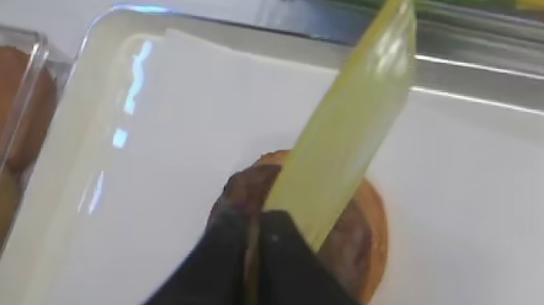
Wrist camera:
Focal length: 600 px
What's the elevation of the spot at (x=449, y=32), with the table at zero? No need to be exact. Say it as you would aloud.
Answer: three centimetres
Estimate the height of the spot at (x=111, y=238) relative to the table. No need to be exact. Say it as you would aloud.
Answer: zero centimetres
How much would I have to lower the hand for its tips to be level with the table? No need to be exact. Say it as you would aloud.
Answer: twenty centimetres
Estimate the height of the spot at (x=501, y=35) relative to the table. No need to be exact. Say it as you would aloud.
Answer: three centimetres
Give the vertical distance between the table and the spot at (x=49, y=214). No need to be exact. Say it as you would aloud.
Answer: zero centimetres
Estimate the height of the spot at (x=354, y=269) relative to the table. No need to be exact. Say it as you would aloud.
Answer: three centimetres
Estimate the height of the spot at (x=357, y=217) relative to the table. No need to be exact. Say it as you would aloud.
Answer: three centimetres
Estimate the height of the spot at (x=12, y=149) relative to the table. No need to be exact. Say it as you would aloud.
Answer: two centimetres
